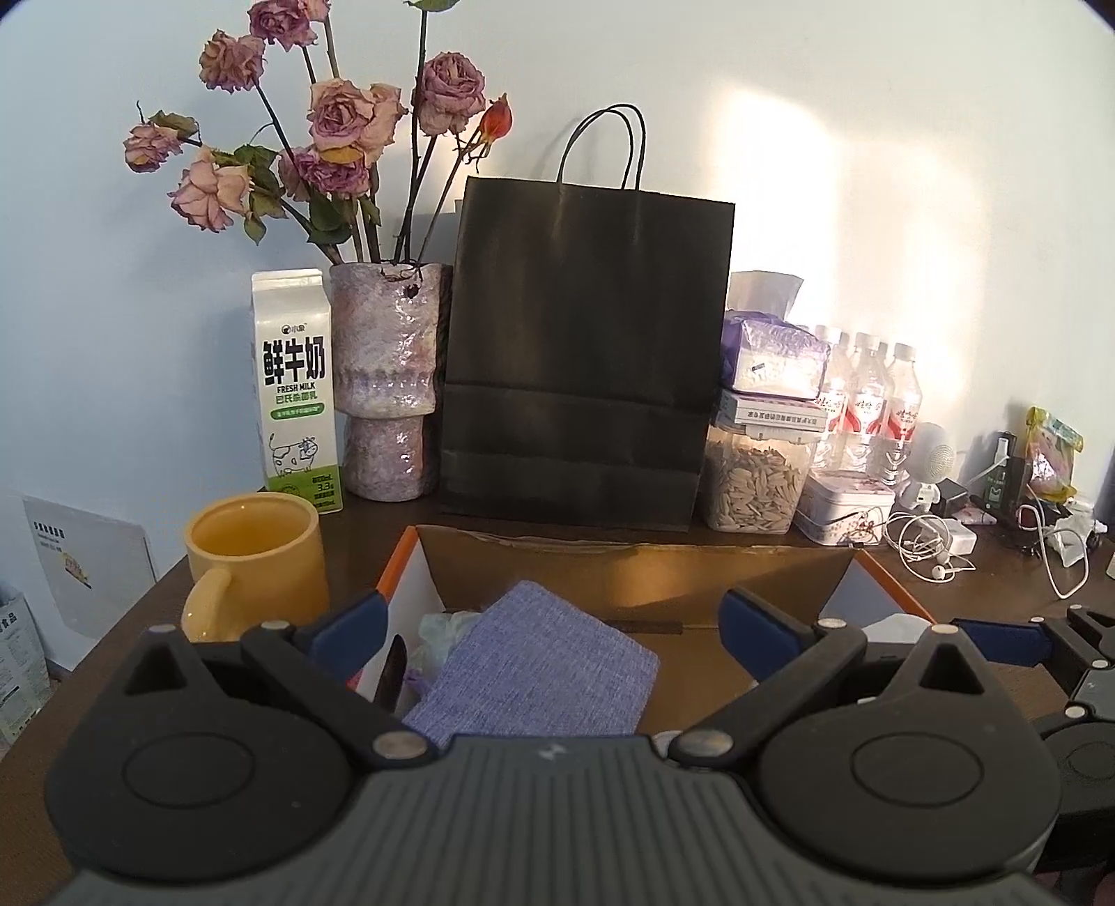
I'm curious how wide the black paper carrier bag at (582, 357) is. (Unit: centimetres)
24.5
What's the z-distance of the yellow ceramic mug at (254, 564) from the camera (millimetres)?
258
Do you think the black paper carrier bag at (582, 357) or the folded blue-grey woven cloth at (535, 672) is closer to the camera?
folded blue-grey woven cloth
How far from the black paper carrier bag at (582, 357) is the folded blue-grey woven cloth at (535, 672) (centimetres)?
31.0
